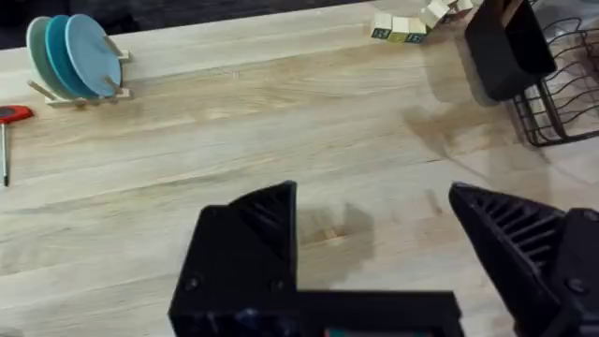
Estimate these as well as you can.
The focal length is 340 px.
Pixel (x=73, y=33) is 4.3in above the table.
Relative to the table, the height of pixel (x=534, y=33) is 4.8in.
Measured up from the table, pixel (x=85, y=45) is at 3.4in.
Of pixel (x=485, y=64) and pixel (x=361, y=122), pixel (x=361, y=122) is lower.
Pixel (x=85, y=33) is 3.4in above the table.
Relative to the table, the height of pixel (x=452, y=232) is 0.0in.
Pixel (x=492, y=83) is 2.5in above the table.
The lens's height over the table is 21.3in.
